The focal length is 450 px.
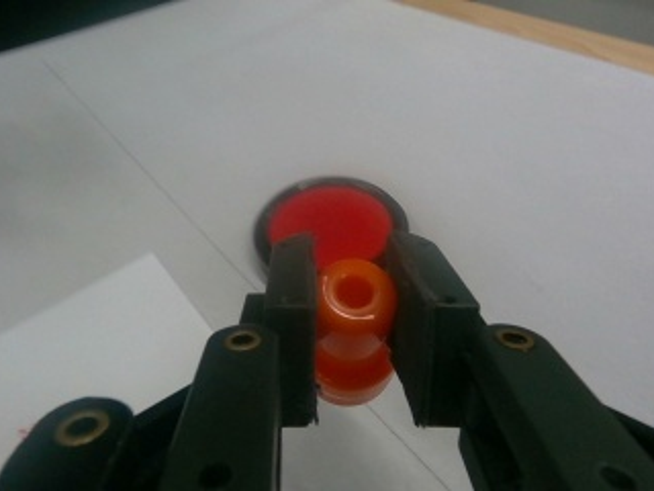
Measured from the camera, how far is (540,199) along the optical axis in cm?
22.3

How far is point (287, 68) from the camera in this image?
34.0 cm

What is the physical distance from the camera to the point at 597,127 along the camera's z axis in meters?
0.262

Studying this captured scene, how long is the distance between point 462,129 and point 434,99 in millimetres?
40

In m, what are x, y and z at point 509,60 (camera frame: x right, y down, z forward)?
(0.134, -0.136, 0.329)

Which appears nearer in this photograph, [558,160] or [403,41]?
[558,160]

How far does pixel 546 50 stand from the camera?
0.339m

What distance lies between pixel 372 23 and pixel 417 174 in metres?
0.218

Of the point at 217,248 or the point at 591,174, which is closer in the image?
the point at 217,248

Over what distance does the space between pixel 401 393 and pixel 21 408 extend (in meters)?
0.139

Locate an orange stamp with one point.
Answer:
(354,332)

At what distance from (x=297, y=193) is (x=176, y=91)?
0.565 feet

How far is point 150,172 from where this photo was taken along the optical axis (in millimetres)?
257

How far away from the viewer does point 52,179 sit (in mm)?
257

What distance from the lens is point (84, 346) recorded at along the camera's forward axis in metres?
0.176

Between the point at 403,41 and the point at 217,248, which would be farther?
the point at 403,41

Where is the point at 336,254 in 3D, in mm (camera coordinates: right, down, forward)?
(4, 4, 187)

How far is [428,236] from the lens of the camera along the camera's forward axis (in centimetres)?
20.9
